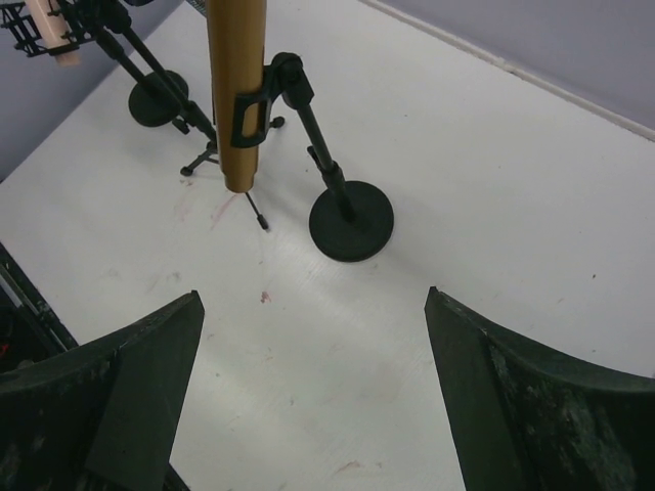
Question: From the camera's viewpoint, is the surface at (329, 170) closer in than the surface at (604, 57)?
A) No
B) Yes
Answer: B

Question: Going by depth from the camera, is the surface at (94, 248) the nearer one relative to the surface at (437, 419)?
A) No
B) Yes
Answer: A

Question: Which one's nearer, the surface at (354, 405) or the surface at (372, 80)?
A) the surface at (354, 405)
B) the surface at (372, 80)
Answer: A

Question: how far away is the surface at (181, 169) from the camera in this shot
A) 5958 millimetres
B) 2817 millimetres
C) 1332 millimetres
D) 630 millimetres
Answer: D

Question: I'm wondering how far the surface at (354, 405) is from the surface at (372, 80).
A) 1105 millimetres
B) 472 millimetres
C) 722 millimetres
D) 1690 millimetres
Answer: B

